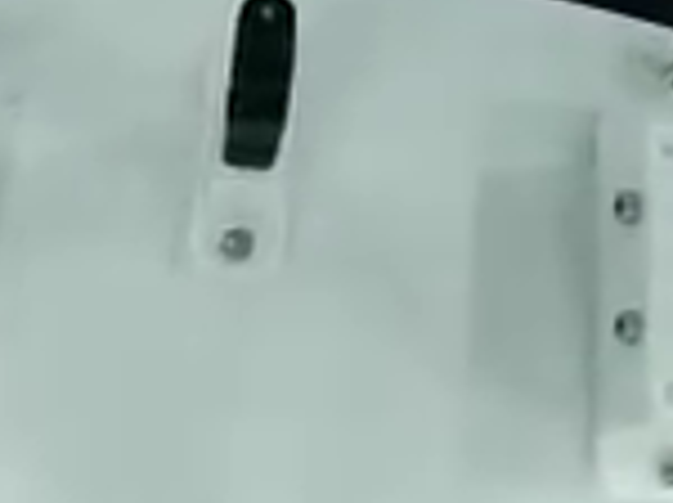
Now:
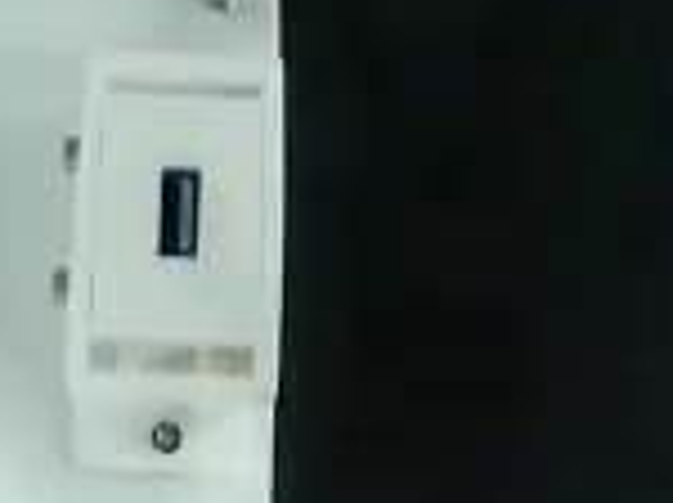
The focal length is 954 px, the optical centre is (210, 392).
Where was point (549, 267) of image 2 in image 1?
out of view
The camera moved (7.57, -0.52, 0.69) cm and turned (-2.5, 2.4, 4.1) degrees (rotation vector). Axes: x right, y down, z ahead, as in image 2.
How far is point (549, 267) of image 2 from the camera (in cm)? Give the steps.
Match in image 1: out of view, so can't triangulate
Depth ≈ 15.3 cm
